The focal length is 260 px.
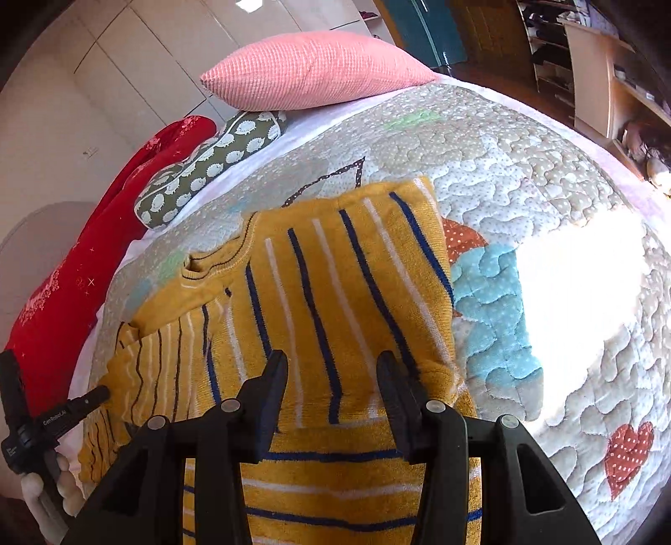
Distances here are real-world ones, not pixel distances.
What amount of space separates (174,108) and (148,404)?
217.7cm

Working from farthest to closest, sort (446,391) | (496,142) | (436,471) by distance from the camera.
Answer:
1. (496,142)
2. (446,391)
3. (436,471)

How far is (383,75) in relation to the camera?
1.092 feet

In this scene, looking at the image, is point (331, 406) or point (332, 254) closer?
point (331, 406)

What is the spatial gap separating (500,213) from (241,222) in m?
0.278

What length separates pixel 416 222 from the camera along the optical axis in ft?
0.509

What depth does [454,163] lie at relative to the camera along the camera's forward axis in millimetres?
187

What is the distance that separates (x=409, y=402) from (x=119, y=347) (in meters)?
0.363

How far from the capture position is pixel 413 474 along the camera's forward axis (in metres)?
0.096

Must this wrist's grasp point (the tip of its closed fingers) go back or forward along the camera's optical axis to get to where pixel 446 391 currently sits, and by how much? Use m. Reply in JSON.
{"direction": "back", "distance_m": 0.027}

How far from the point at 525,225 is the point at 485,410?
0.122m

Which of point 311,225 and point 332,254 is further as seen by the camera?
point 311,225

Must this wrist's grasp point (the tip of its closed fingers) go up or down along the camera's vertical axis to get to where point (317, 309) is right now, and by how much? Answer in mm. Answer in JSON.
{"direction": "up", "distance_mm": 25}

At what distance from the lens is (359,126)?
1.053 ft

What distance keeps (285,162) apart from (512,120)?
0.319 meters

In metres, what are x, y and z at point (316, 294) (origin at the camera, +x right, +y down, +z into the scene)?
(-0.009, 0.003, 0.162)

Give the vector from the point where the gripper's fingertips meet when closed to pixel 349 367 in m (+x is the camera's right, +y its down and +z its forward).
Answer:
(0.009, 0.004, 0.000)

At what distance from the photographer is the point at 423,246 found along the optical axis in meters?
0.147

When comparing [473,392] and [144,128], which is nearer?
[473,392]

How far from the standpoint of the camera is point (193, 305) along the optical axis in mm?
248

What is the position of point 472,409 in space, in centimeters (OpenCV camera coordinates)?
(6.8, 5.8, 10.1)

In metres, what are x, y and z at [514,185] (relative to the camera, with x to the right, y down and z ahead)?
(0.142, -0.080, 0.150)

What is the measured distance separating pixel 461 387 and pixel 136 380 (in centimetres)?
31.8

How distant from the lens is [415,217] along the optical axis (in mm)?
157

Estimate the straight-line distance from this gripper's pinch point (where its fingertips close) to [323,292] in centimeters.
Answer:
4.7

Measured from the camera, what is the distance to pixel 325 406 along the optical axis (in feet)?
0.409

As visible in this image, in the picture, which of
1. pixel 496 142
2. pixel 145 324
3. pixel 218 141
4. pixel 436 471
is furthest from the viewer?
pixel 218 141
